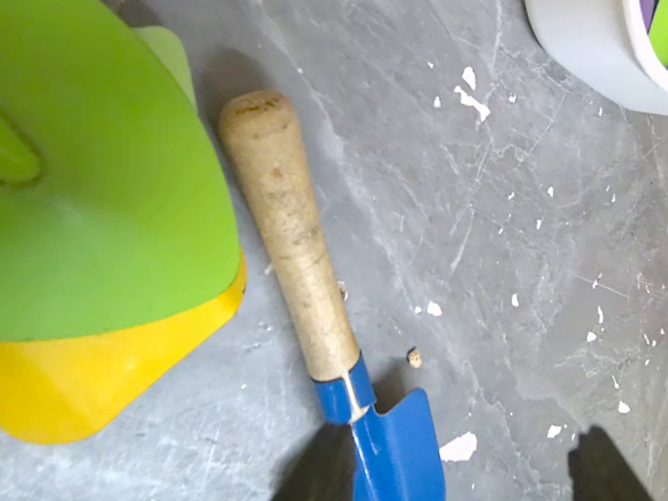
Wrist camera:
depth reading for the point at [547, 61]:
24.8cm.
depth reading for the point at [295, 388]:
20.8cm.
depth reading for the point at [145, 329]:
16.3cm.
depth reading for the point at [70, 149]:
12.7cm.
